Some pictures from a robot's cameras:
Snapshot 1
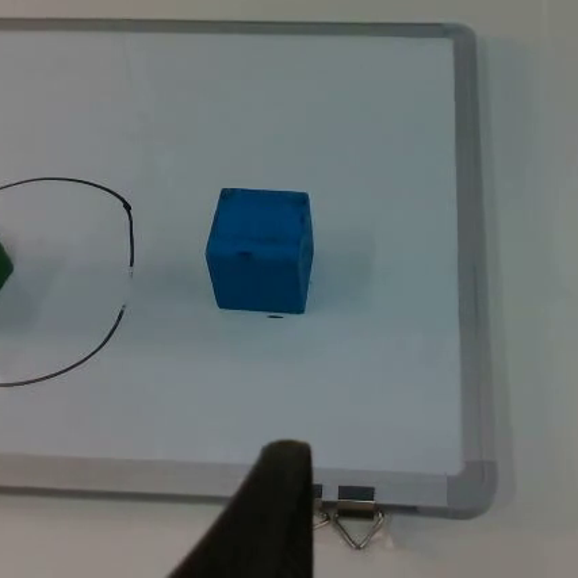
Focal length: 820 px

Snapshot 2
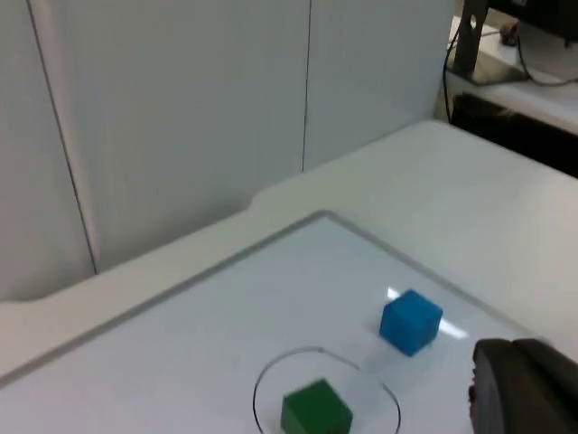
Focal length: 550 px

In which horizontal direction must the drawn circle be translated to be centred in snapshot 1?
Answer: right
